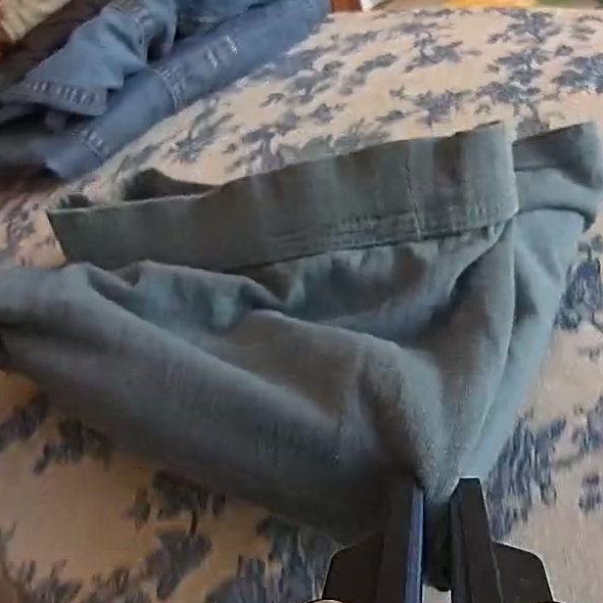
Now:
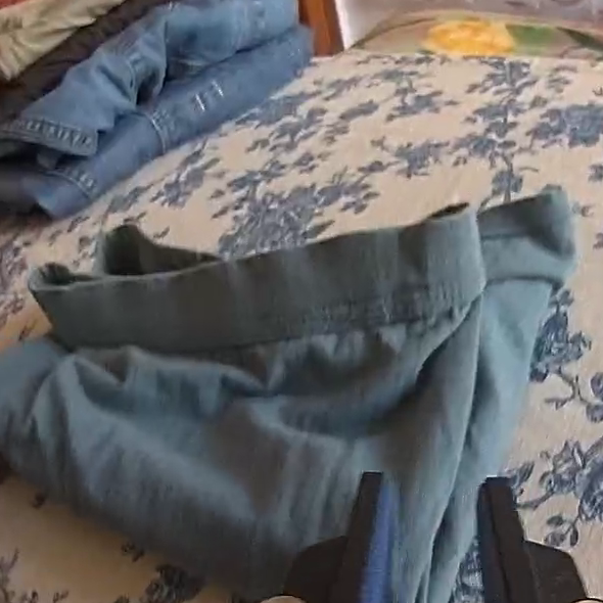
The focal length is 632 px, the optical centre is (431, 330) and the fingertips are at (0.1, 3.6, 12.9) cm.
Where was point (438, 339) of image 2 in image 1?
[473, 255]
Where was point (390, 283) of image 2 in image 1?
[423, 195]
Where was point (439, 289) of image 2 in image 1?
[475, 204]
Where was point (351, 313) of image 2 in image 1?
[379, 226]
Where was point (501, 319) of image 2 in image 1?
[533, 248]
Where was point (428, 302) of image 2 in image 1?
[463, 216]
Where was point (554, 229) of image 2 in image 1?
[585, 160]
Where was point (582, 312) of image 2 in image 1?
out of view
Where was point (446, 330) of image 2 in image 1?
[480, 247]
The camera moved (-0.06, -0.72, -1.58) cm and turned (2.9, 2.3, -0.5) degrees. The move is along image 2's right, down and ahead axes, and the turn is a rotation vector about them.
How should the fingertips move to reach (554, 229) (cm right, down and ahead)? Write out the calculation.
In image 1: (585, 160)
Lens distortion: too large to triangulate
Depth ≈ 23.0 cm
Right of the camera ≈ 4.6 cm
Down from the camera ≈ -3.8 cm
Offset = (right, down, depth) - fingertips = (4.6, -3.8, 23.0) - (0.1, 3.6, 12.9) = (4.5, -7.4, 10.1) cm
Is that point where the fingertips would close? no
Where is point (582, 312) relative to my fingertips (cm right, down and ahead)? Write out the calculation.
In image 1: out of view, so can't triangulate
Depth ≈ 24.2 cm
Right of the camera = (x - centre x) × depth / focal length = (582 - 431) × 24.2 / 632 = 5.8 cm
Down from the camera = (y - centre y) × depth / focal length = (312 - 330) × 24.2 / 632 = -0.7 cm
Offset = (right, down, depth) - fingertips = (5.8, -0.7, 24.2) - (0.1, 3.6, 12.9) = (5.7, -4.3, 11.3) cm
Is that point where the fingertips would close? no
